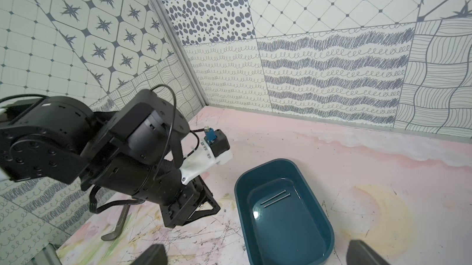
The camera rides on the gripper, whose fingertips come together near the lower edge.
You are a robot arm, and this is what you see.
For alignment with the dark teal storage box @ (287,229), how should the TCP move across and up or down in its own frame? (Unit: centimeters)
7.2cm to the right; 28.1cm down

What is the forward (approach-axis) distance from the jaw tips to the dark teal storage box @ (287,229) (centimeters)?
25.2cm

